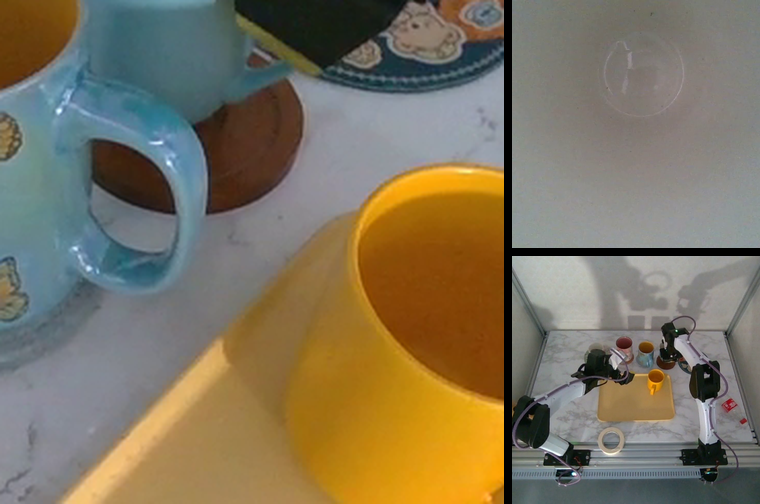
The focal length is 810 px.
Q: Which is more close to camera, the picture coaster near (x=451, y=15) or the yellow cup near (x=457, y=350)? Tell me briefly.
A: The yellow cup is nearer.
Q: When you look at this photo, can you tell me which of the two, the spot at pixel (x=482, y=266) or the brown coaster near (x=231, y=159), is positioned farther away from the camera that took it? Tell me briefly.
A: The brown coaster near (x=231, y=159) is the farther one.
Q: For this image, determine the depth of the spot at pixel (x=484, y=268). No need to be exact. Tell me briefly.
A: I'd estimate 266 millimeters.
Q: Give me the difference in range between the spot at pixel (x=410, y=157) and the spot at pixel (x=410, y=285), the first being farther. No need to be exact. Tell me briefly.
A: by 116 millimeters
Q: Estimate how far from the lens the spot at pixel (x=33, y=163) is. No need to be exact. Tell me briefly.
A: Estimated at 232 millimeters.
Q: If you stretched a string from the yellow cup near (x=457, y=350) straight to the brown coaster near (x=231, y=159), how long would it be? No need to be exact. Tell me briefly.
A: approx 131 millimeters
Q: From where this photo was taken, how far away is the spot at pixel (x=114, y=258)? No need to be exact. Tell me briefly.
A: Somewhere near 290 millimeters.
